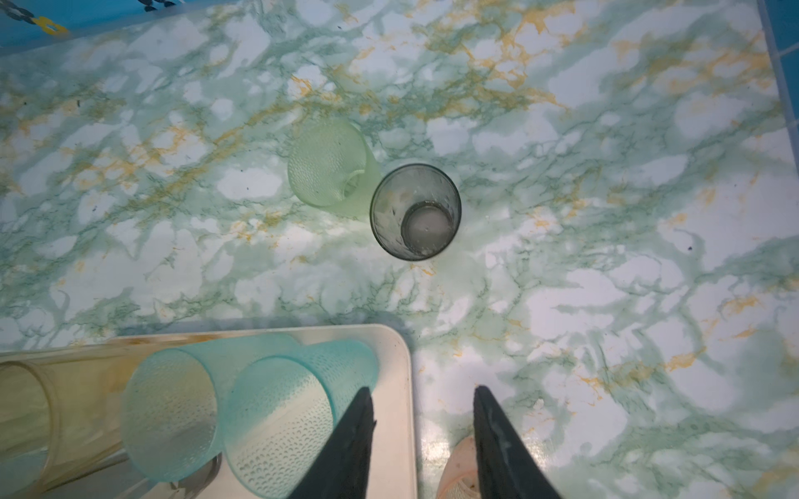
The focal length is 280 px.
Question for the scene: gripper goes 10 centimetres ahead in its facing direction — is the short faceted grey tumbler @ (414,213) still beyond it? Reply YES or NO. YES
